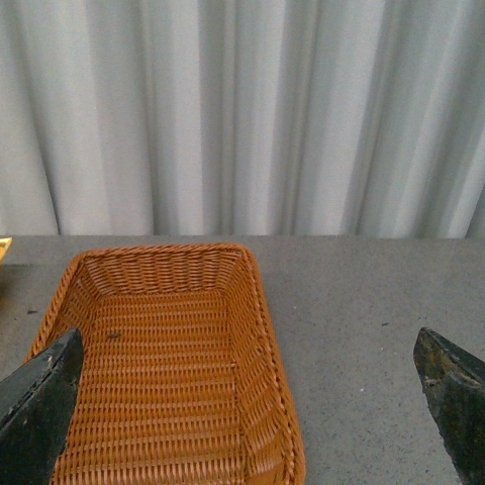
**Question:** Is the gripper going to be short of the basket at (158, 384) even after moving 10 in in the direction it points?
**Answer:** no

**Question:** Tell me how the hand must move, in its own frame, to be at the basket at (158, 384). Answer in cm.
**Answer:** left 6.1 cm, down 26.6 cm and forward 21.7 cm

